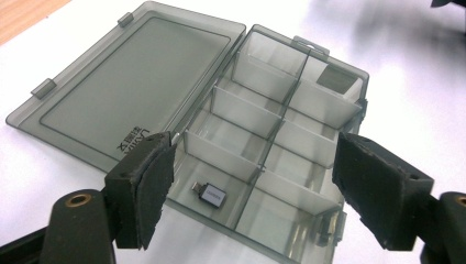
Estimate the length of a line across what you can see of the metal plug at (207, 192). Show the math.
Physical span ≈ 2.9 cm
Edge pixels: (192, 185), (223, 200)
Span in the image = √((223 - 192)² + (200 - 185)²) = 34 px
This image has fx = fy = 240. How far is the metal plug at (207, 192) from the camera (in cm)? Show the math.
Depth = focal length × physical span / span in the image = 240 × 2.9 / 34 = 20.5 cm
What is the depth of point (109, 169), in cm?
18.3
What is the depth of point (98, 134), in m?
0.205
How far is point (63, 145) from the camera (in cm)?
19.5
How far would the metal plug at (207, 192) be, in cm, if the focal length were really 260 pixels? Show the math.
Depth = focal length × physical span / span in the image = 260 × 2.9 / 34 = 22.2 cm
